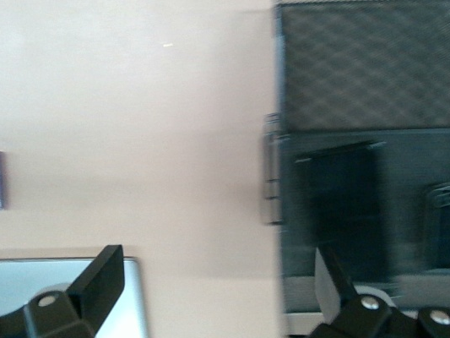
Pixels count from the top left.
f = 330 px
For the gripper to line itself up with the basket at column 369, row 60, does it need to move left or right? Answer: Right
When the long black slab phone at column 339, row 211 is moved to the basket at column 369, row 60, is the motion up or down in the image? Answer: Up
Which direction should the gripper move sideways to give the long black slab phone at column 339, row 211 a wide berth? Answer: Left
